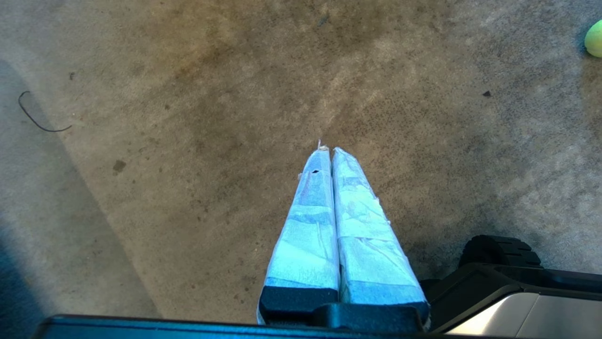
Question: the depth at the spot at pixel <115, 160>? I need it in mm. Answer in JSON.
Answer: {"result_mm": 546}

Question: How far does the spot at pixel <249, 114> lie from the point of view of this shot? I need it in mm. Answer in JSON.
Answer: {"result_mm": 539}

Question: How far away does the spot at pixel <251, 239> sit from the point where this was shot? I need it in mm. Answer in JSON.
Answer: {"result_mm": 562}

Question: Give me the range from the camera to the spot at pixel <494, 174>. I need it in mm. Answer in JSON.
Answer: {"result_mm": 551}

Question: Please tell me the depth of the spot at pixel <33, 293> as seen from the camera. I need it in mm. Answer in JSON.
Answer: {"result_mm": 573}

